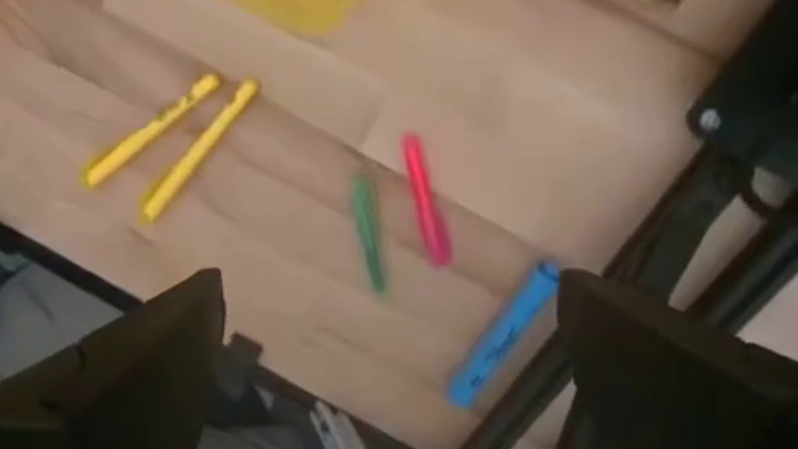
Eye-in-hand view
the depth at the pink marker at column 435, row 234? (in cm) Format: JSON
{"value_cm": 36.3}
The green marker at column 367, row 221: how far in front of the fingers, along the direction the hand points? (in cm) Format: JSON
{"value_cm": 24.7}
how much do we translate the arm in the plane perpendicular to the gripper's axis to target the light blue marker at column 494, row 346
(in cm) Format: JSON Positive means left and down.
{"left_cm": -8.9, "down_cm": 16.5}
